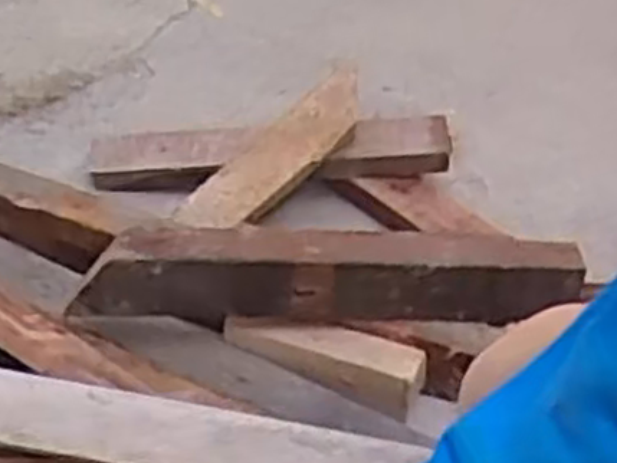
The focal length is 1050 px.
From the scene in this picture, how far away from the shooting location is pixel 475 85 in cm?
115.9

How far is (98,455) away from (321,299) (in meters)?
0.214

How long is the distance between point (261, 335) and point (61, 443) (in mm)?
201

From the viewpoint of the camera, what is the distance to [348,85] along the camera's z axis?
958 mm

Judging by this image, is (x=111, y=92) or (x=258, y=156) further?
(x=111, y=92)

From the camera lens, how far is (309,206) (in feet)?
3.343

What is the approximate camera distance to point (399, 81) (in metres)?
1.166

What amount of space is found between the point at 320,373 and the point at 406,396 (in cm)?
6.9

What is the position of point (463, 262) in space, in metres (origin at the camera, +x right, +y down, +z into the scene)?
(0.120, 0.023, 0.818)

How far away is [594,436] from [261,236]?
0.506 m

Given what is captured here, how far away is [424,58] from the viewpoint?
118.9 cm

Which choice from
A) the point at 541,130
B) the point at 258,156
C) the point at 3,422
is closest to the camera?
the point at 3,422

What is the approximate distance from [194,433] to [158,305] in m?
0.144

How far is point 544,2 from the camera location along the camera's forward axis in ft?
4.102

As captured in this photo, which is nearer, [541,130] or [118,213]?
[118,213]

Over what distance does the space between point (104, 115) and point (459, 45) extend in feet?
1.353

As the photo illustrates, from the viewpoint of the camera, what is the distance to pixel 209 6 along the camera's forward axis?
127.6 centimetres

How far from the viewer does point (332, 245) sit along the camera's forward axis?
0.813 m

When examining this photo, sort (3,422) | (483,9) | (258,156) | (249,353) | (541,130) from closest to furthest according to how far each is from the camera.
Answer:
1. (3,422)
2. (249,353)
3. (258,156)
4. (541,130)
5. (483,9)

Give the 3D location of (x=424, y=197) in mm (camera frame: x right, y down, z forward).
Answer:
(109, -32, 985)

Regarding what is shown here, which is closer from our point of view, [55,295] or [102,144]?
[55,295]

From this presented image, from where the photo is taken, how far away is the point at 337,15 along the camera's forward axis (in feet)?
4.085

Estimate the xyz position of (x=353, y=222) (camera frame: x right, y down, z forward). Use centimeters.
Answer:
(4.3, -1.0, 102.0)
